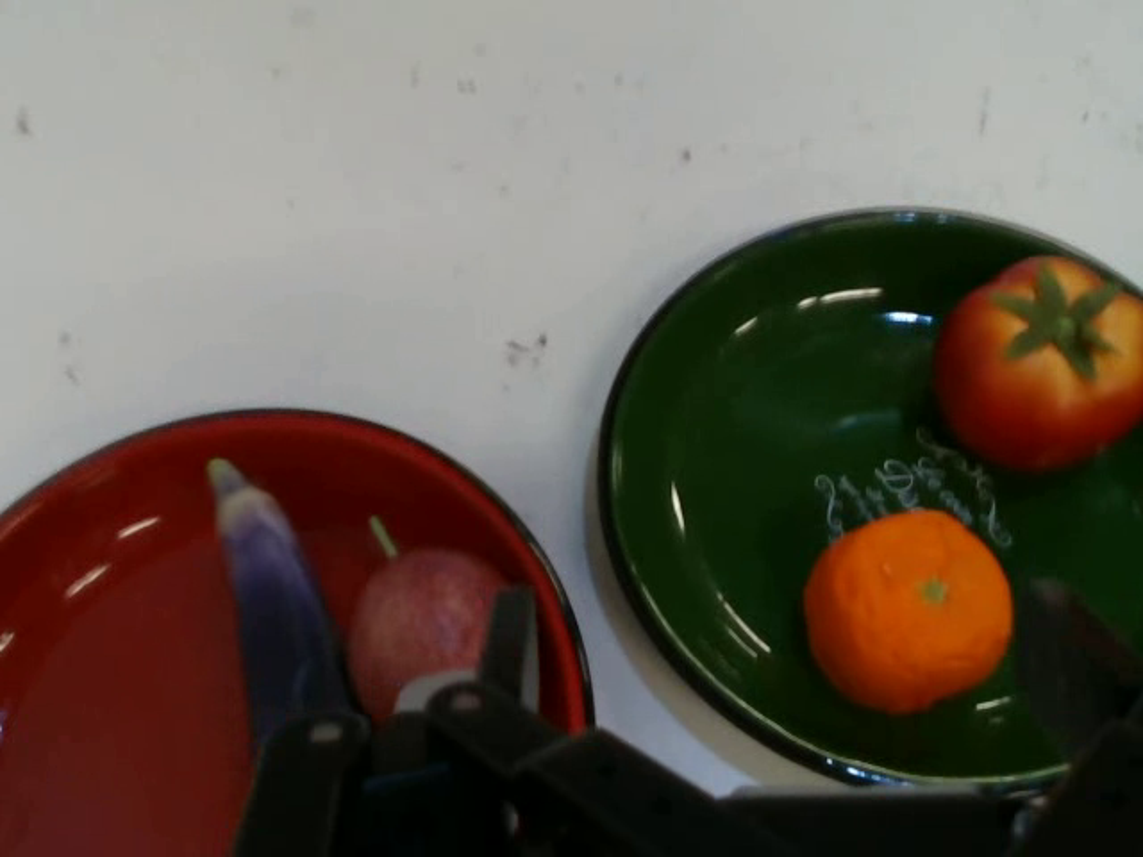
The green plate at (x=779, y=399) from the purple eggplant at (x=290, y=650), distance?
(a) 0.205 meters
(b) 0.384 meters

(a) 0.205 meters

